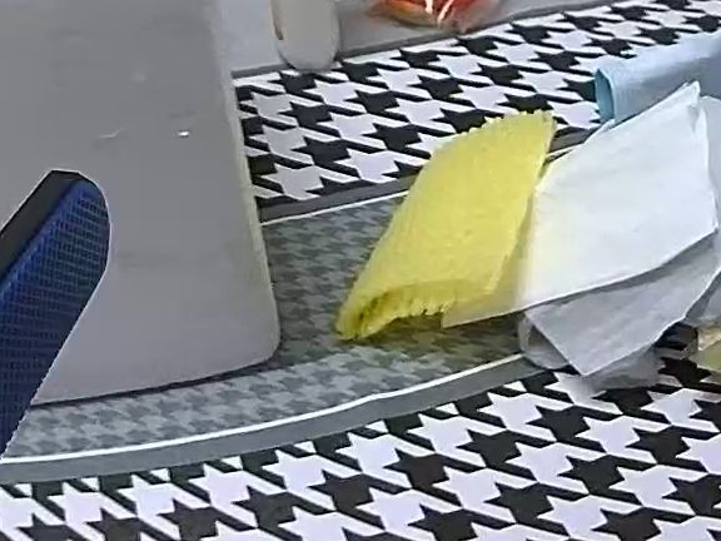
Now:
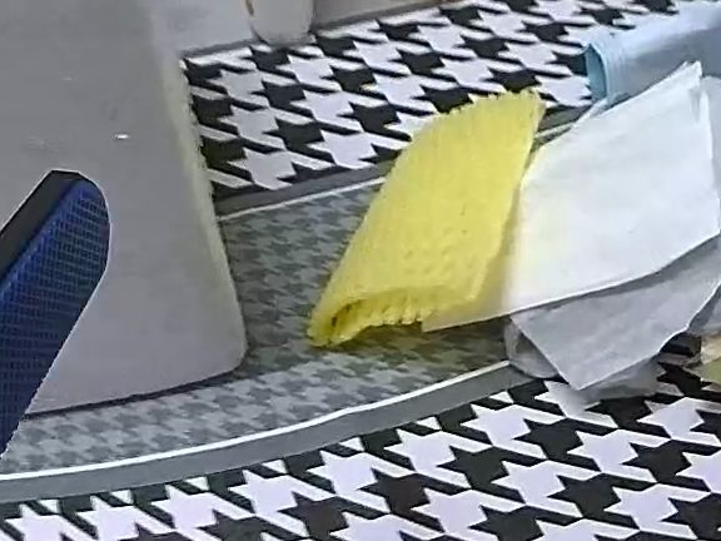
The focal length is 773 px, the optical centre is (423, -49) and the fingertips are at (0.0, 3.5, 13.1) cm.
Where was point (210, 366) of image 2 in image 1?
[247, 356]
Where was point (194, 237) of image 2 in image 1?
[242, 238]
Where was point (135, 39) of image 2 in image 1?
[202, 51]
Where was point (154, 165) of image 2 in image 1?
[210, 168]
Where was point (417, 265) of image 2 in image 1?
[438, 264]
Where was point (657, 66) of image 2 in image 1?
[660, 89]
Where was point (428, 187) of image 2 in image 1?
[448, 196]
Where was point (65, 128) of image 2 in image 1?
[133, 132]
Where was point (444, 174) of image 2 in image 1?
[463, 185]
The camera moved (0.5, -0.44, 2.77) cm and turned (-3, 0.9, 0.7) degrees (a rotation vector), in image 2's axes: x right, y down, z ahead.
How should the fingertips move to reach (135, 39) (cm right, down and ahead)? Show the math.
In image 1: (202, 51)
Lens distortion: too large to triangulate
Depth by eye ≈ 16.7 cm
Right of the camera ≈ -6.6 cm
Down from the camera ≈ 2.0 cm
From the fingertips = (right, down, depth) - fingertips = (-6.6, 2.0, 16.7) - (0.0, 3.5, 13.1) = (-6.6, -1.5, 3.6) cm
Between the fingers? no
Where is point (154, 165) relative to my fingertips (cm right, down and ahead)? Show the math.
In image 1: (210, 168)
Lens distortion: too large to triangulate
Depth by eye ≈ 18.1 cm
Right of the camera ≈ -6.8 cm
Down from the camera ≈ 5.4 cm
From the fingertips = (right, down, depth) - fingertips = (-6.8, 5.4, 18.1) - (0.0, 3.5, 13.1) = (-6.8, 1.9, 5.0) cm
Between the fingers? no
